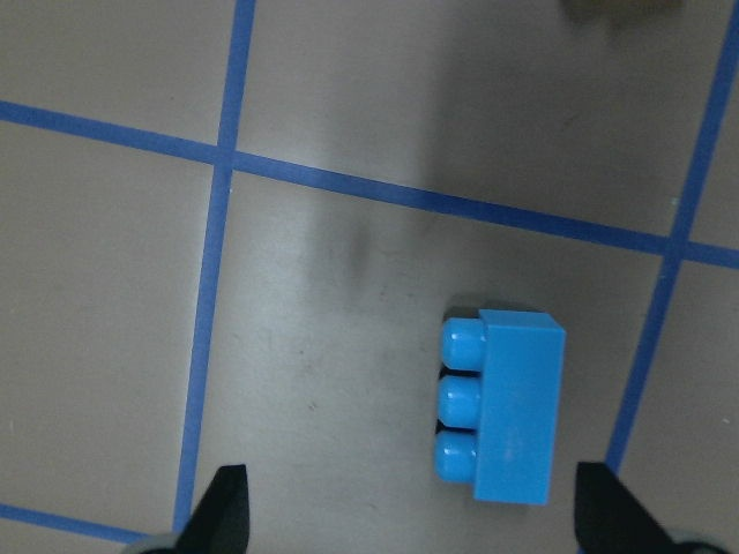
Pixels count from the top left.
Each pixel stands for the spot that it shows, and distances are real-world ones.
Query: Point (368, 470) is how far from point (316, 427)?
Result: 4 cm
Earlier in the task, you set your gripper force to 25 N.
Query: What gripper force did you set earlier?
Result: 25 N
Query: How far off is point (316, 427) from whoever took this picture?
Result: 29 cm
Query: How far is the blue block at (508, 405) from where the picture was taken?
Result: 25 cm
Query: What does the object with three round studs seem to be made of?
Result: Smooth plastic
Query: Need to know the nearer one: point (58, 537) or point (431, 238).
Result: point (431, 238)
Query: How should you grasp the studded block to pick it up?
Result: Grip its long body, clear of the studs
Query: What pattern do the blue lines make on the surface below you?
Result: Grid
